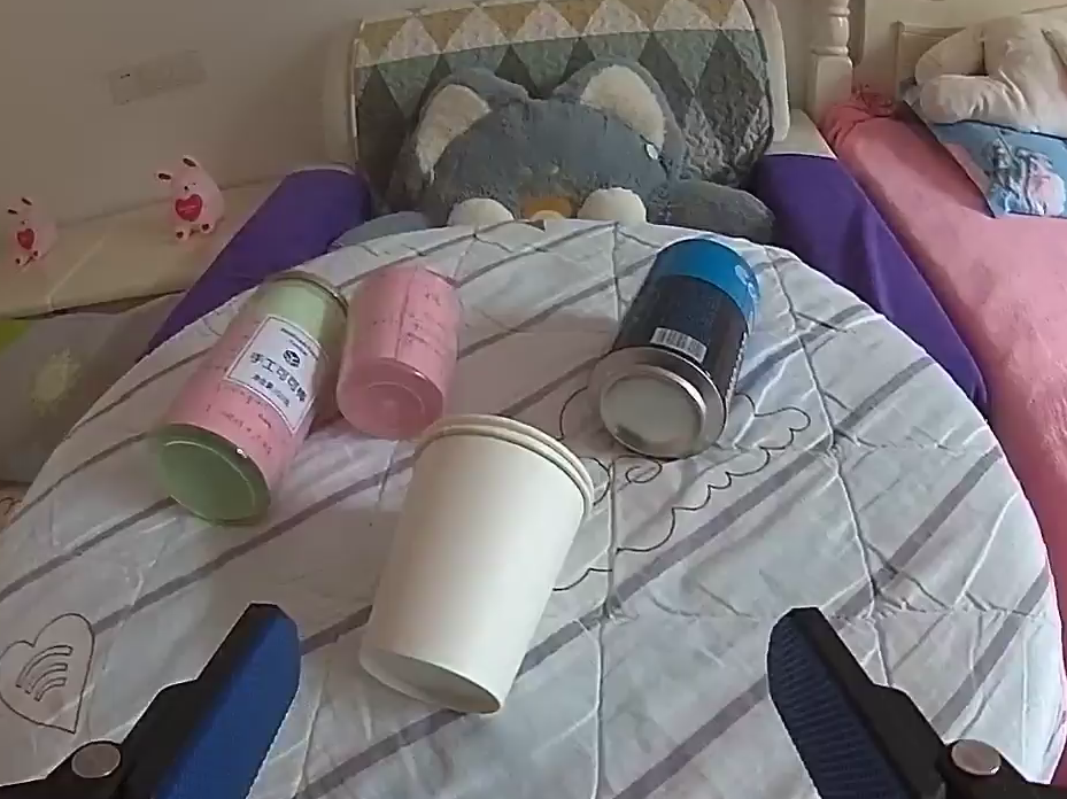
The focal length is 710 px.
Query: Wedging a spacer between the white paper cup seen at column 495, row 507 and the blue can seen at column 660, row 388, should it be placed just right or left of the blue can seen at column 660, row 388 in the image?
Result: left
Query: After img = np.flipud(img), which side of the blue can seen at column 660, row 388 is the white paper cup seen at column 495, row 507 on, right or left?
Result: left
